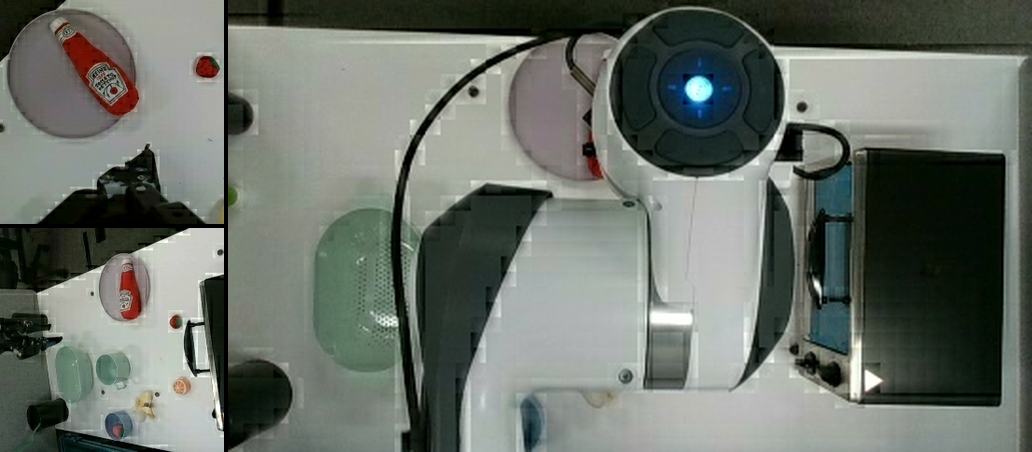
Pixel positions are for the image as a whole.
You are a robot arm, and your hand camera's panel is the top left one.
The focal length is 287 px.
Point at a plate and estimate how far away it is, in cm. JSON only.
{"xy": [37, 98], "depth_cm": 53.0}
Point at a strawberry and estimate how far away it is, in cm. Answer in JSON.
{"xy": [207, 66], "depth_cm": 55.7}
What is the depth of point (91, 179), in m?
0.549
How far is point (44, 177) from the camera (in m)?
0.545
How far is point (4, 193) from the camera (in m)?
0.542
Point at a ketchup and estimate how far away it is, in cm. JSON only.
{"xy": [94, 70], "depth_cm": 47.3}
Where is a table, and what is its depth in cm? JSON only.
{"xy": [178, 107], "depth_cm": 56.0}
